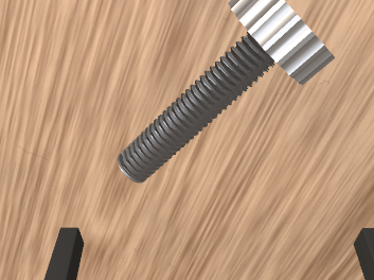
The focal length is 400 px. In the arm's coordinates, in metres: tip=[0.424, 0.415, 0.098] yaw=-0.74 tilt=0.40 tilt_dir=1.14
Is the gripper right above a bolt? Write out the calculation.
Bolt: pixel (230, 75)
Spot straight below the gripper: (229, 131)
Error right in the picture ~ 0.000 m
Error up in the picture ~ 0.040 m
Picture right, in the arm's axes = (cos(yaw), sin(yaw)) = (cos(-0.74), sin(-0.74)) = (0.738, -0.674)
Picture up, in the arm's axes = (-sin(yaw), cos(yaw)) = (0.674, 0.738)
Move = error right * picture right + error up * picture up = 0.000 * (0.738, -0.674) + 0.040 * (0.674, 0.738) = (0.027, 0.030) m
New position = tip + move = (0.424, 0.415) + (0.027, 0.030) = (0.451, 0.445) m
Distance to move = sqrt(0.027**2 + 0.030**2) = 0.040 m
Lined up (within 0.02 m)? 0.040 >= 0.02, so no
